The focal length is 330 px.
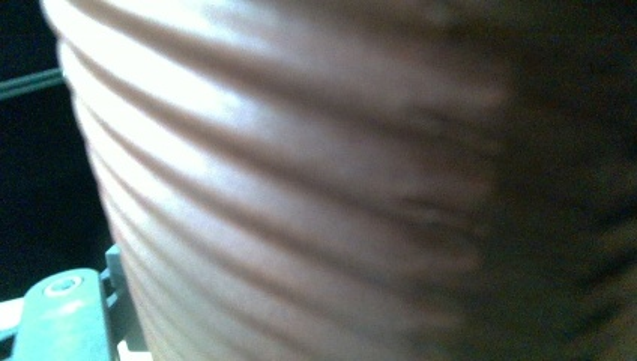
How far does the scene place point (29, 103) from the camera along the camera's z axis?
100.6 centimetres

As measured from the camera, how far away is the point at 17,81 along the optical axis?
0.982 meters
